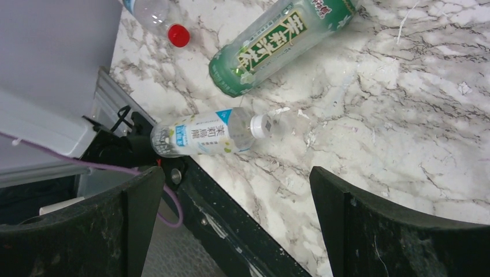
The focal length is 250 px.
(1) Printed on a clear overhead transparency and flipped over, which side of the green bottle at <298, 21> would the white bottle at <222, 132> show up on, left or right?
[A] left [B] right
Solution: B
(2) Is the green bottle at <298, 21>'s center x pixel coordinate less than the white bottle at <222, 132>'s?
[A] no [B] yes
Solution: A
